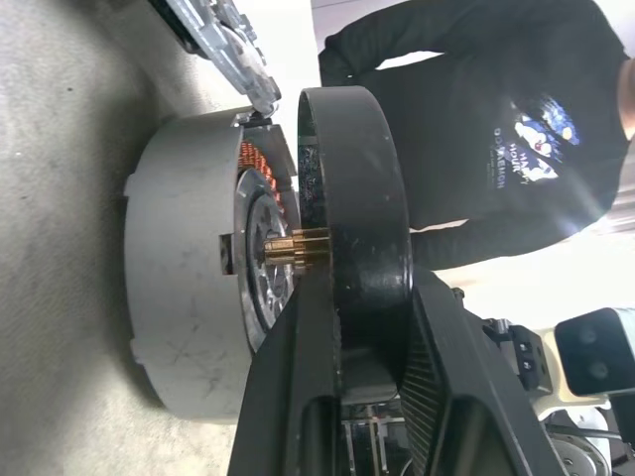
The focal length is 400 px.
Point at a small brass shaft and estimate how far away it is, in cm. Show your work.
Pixel: (301, 250)
Edges: (295, 230), (298, 270)
Size in pixels = √((298 − 295)² + (270 − 230)²) = 40 px
Real size ≈ 1.2 cm
Distance from the camera = focal length × real size / size in pixels = 400 × 1.2 / 40 = 12.0 cm
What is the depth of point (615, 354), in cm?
20.8
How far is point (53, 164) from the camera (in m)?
0.088
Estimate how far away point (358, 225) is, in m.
0.072
